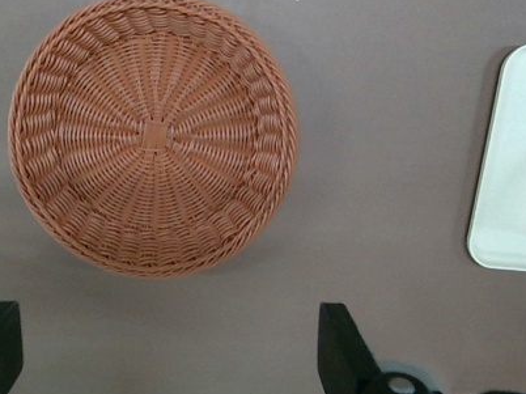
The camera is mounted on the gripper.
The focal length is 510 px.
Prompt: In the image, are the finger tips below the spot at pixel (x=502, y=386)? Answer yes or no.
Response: No.

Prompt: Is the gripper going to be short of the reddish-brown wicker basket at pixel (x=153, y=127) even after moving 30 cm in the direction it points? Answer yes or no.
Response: Yes

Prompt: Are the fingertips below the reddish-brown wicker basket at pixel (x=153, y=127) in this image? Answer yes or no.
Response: Yes.

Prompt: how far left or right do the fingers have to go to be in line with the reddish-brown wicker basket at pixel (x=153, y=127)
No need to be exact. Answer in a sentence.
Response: The off-center distance of the reddish-brown wicker basket at pixel (x=153, y=127) from the gripper centerline is 5 cm to the left.

